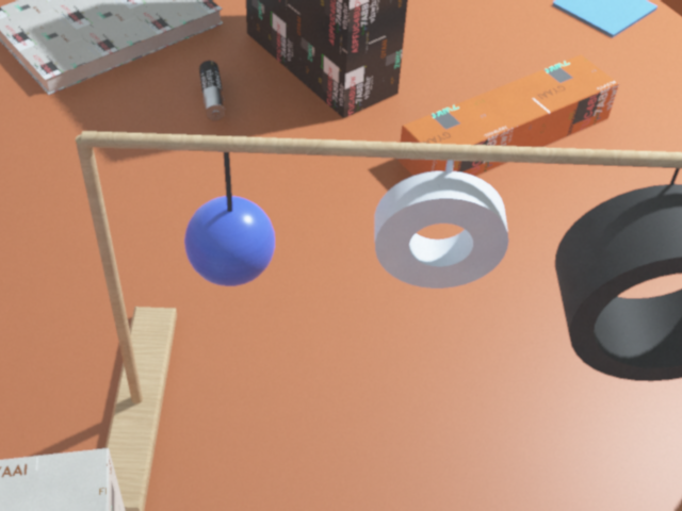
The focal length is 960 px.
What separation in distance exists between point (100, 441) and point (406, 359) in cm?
21.6

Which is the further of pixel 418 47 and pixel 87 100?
pixel 418 47

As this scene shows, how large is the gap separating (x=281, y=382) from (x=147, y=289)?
0.131 meters

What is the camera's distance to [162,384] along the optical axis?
64.4 cm

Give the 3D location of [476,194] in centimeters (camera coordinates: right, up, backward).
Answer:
(6.6, 3.0, -47.3)

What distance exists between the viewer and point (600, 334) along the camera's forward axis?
1.690 feet

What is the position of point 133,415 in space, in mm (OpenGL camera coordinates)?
(-135, -105, -625)

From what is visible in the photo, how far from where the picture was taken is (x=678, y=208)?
1.548 ft

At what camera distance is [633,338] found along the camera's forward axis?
52.9 cm

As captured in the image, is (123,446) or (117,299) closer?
(117,299)

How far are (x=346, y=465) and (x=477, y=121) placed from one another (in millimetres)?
320

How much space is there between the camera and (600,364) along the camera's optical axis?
51.4 cm

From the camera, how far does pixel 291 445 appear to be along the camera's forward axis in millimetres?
629

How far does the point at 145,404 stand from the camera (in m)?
0.632

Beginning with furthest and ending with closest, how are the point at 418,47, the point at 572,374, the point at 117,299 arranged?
the point at 418,47 → the point at 572,374 → the point at 117,299

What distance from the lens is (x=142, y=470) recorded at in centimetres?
59.9

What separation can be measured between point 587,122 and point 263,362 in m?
0.375
